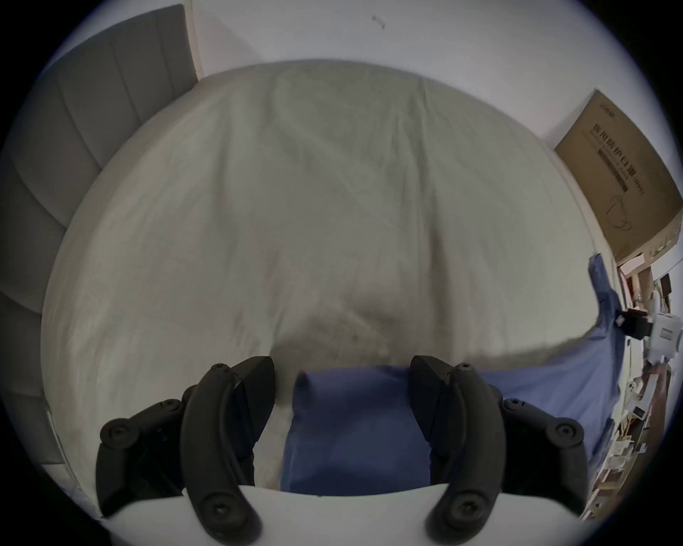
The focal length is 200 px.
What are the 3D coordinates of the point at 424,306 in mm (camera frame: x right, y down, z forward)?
(53, 21, 122)

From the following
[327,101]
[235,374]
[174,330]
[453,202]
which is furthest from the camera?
[327,101]

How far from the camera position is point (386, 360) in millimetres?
108

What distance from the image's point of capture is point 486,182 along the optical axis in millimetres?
187

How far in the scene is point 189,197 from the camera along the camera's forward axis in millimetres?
141

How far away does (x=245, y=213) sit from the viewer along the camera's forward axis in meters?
0.137

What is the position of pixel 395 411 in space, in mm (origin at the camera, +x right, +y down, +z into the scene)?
(33, 85, 104)

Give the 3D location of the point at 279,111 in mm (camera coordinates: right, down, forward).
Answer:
(-84, -217, 205)

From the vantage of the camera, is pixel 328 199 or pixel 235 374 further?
pixel 328 199

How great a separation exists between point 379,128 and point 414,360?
9.70 inches

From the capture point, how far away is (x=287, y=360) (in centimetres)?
10.3

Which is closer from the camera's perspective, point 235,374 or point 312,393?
point 235,374

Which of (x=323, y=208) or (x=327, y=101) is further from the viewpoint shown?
(x=327, y=101)

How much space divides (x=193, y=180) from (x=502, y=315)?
0.299 m

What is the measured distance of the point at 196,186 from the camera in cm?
14.7

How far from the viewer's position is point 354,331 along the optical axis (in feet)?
0.370

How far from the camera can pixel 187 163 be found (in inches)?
6.28

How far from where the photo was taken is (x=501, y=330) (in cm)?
12.0

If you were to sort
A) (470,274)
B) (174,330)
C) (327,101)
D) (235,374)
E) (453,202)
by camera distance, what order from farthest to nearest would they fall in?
(327,101) > (453,202) > (470,274) > (174,330) > (235,374)

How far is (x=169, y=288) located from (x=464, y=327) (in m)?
0.209

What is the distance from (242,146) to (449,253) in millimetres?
224

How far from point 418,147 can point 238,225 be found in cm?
20.7

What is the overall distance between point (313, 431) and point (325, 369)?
0.042 meters
